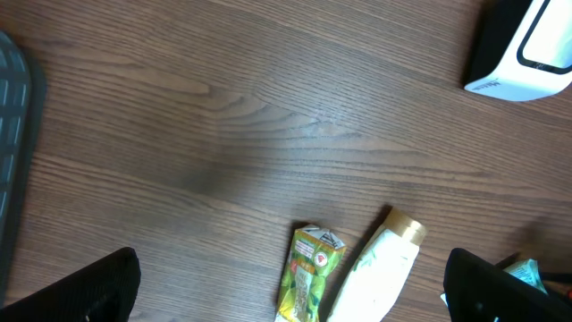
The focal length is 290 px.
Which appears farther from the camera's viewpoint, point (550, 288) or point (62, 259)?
point (550, 288)

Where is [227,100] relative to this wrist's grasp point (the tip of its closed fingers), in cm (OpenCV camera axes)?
(-6.8, -10.4, 23.6)

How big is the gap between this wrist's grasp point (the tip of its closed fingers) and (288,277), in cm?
27.2

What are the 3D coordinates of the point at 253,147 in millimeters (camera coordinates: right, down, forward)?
(-40, -17, 342)

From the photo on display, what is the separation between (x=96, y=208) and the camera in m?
0.33

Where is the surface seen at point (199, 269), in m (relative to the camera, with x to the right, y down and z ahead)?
(-0.107, 0.131, 0.353)

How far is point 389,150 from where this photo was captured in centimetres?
36.7

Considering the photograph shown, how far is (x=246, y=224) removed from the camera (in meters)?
0.35

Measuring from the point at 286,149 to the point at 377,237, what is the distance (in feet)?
0.51

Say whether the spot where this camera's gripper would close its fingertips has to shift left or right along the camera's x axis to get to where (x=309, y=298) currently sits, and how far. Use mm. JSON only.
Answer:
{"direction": "right", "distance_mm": 25}

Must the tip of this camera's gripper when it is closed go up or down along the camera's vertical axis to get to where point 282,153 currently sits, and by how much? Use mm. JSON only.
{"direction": "up", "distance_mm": 44}

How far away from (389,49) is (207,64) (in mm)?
216

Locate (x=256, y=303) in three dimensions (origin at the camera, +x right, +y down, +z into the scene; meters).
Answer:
(-0.039, 0.181, 0.369)

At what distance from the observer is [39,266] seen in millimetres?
327

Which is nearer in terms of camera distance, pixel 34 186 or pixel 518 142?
pixel 34 186

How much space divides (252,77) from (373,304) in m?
0.30

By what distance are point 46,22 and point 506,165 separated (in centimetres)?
57.6

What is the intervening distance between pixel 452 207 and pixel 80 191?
1.513ft

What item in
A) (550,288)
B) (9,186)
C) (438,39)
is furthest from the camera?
(550,288)

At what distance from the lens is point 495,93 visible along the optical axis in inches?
13.80

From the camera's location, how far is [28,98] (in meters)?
0.28

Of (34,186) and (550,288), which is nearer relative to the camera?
(34,186)

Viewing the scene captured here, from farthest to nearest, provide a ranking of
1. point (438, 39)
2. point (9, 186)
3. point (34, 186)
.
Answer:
point (438, 39), point (34, 186), point (9, 186)

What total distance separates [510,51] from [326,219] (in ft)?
0.88

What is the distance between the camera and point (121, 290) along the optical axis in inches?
3.16

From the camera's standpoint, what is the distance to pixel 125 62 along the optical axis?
31.1cm

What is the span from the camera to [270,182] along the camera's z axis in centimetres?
35.1
